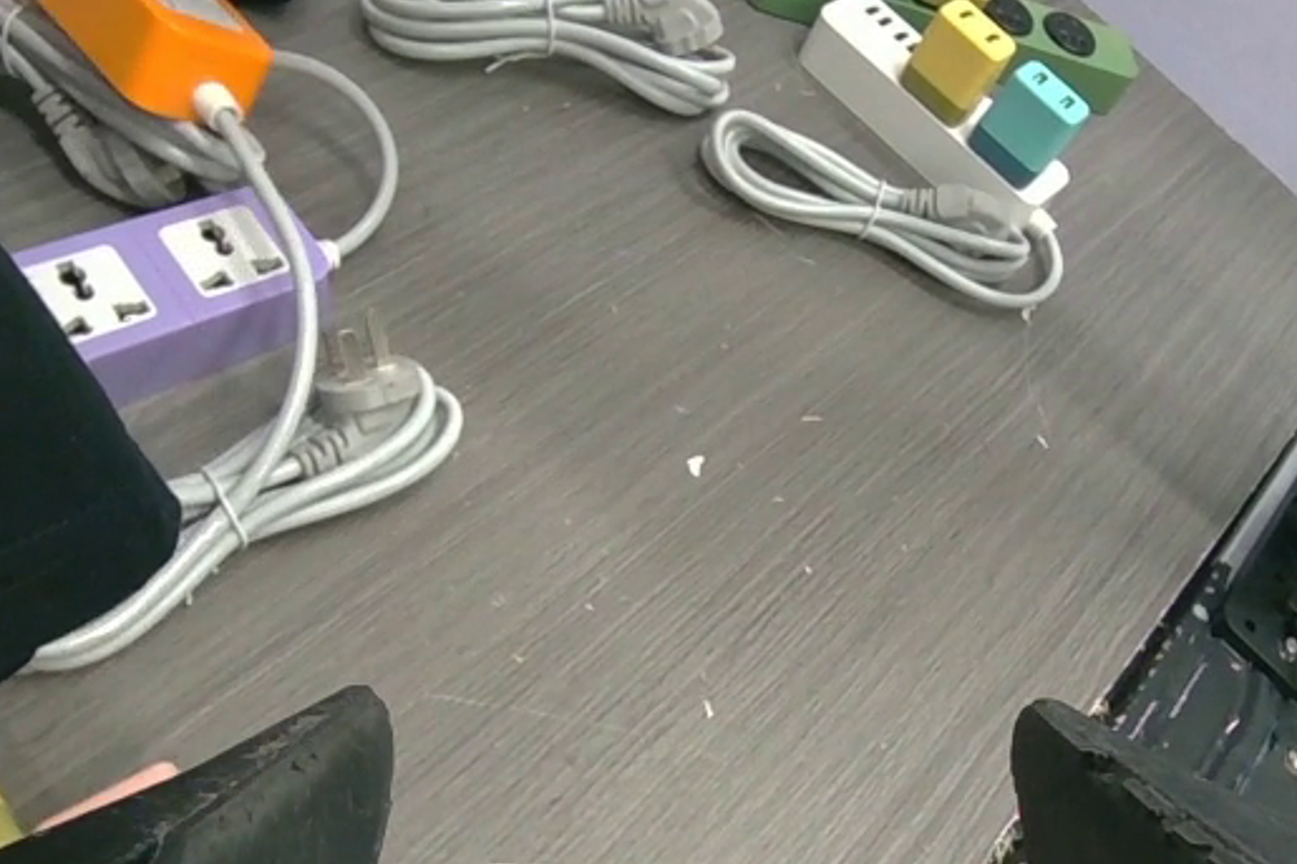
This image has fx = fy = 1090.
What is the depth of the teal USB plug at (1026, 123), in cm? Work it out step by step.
True size ≈ 4.2 cm
Endpoints: (994, 95), (1058, 152)
Size in the image = √((1058 − 994)² + (152 − 95)²) = 86 px
Distance = focal length × true size / size in the image = 1090 × 4.2 / 86 = 53.2 cm
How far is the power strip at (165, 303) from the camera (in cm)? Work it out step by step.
True size ≈ 5.9 cm
Endpoints: (135, 217), (193, 381)
Size in the image = √((193 − 135)² + (381 − 217)²) = 174 px
Distance = focal length × true size / size in the image = 1090 × 5.9 / 174 = 37.0 cm
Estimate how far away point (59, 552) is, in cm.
16.1
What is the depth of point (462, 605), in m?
0.387
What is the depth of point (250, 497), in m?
0.349
